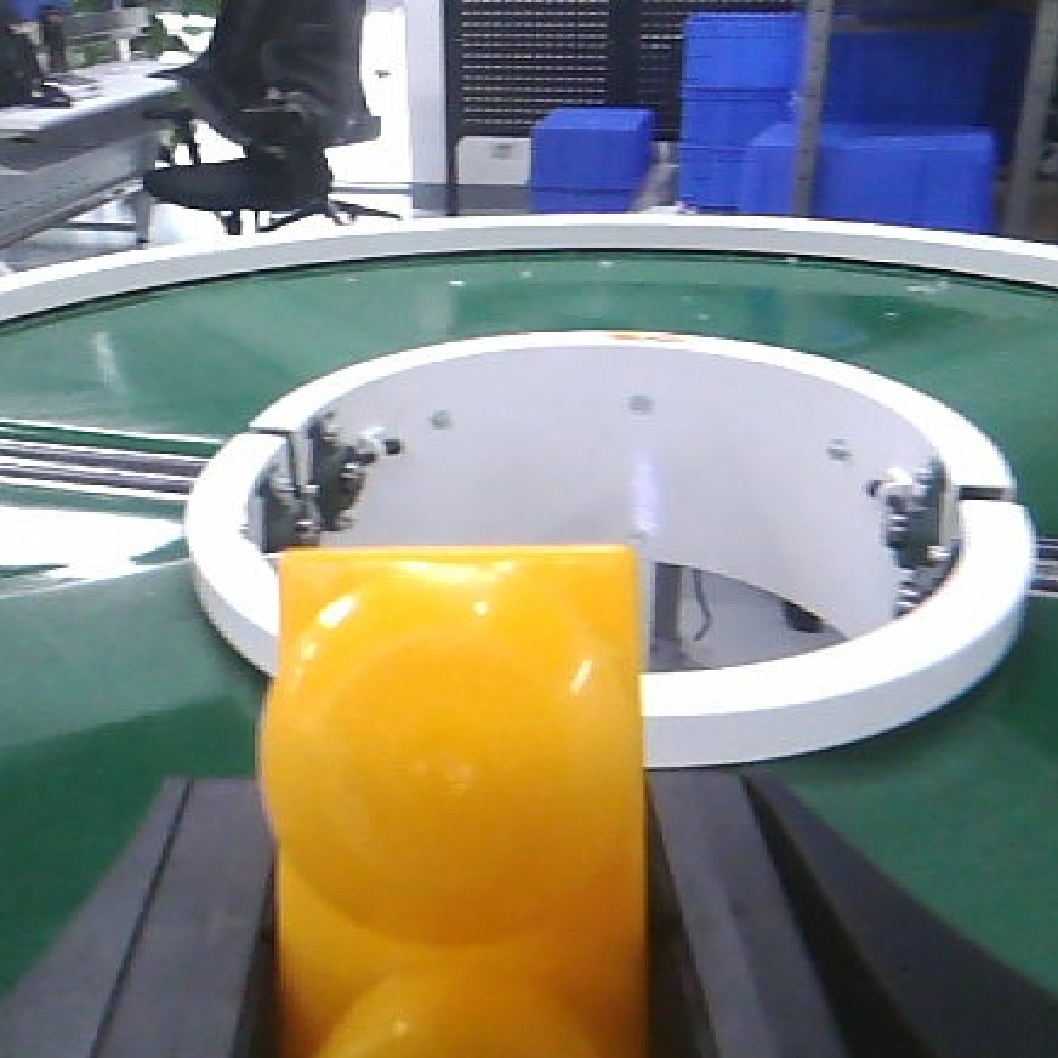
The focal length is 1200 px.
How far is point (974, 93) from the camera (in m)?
2.917
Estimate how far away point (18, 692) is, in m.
0.707
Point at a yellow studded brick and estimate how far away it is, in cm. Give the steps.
Location: (454, 726)
Opposite edges: (275, 855), (646, 855)
Apparent span = 646 − 275 = 371 px
True span ≈ 3.1 cm
Depth = focal length × true span / apparent span = 1200 × 3.1 / 371 = 10.0 cm
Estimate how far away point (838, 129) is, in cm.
252.0
